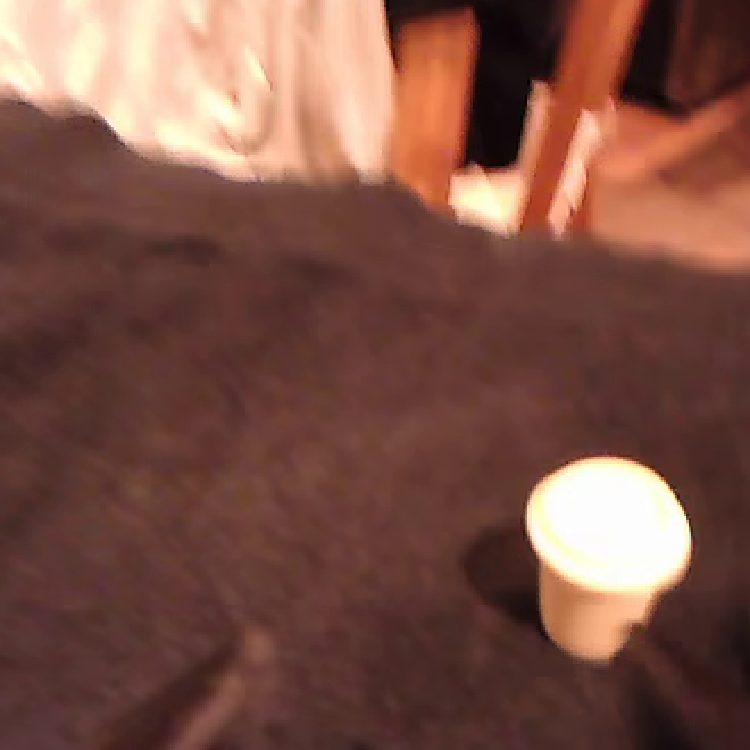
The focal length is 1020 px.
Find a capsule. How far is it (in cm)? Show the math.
Location: (607, 551)
Edge pixels: (536, 570), (691, 543)
Span in the image = sqrt((691 - 536)^2 + (570 - 543)^2) = 157 px
Actual span: about 3.5 cm
Distance = focal length * actual span / span in the image = 1020 * 3.5 / 157 = 22.7 cm
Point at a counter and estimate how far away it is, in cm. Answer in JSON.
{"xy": [235, 401], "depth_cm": 32.6}
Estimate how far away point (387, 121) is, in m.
0.567
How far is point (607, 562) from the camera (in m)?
0.230
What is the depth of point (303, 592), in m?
0.267
